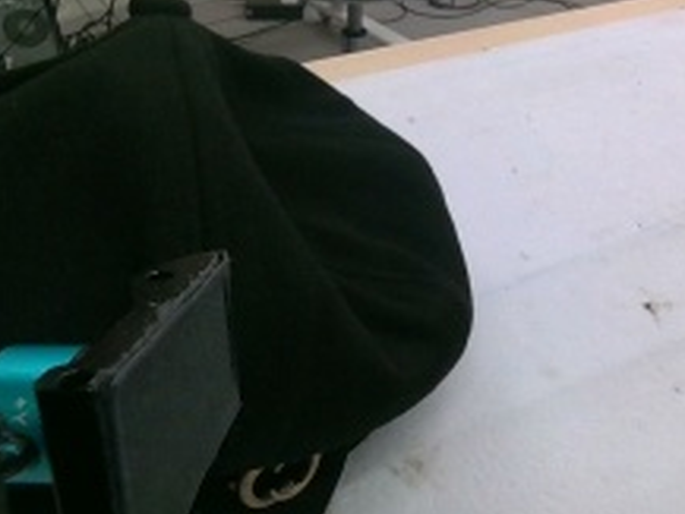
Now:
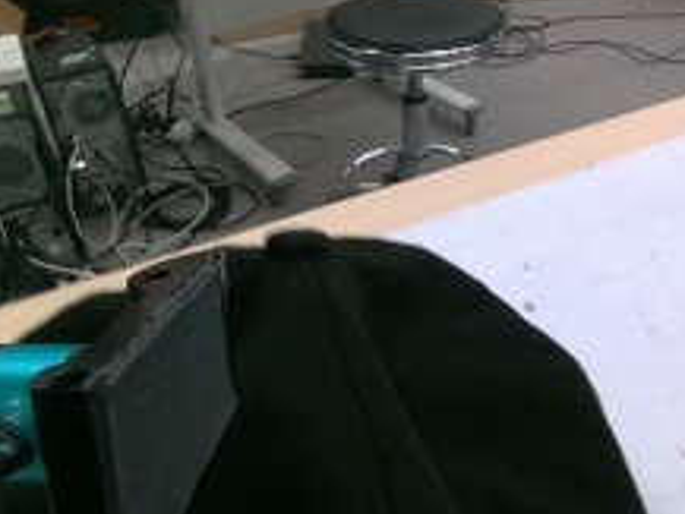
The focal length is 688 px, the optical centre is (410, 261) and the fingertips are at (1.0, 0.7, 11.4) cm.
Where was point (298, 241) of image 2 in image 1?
[160, 4]
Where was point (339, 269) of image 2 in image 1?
[198, 33]
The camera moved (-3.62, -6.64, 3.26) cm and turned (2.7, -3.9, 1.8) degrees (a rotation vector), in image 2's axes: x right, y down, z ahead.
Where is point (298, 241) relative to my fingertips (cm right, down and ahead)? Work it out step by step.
Same point in image 1: (160, 4)
Lens distortion: small
Corrected for the turn = (160, 4) rotated by (-2.7, 3.9, -1.8) degrees = (208, 52)
Parallax in y = 52 - 241 = -189 px
Pixels from centre = 52 - 261 = -209 px
Depth = (focal length * move down - pixels from centre * move ahead) / parallax = (688 * (-6.64) - (-209) * 3.26) / (-189) = (-4568.32 - (-681.34)) / (-189) = -3886.98 / (-189) = 20.6 cm
Right of the camera = (x - centre x) * depth / focal length = (298 - 410) * 20.6 / 688 = -3.4 cm
Down from the camera = (y - centre y) * depth / focal length = (241 - 261) * 20.6 / 688 = -0.6 cm
Offset = (right, down, depth) - fingertips = (-3.4, -0.6, 20.6) - (1.0, 0.7, 11.4) = (-4.4, -1.3, 9.2) cm
Is that point where the fingertips would close? no
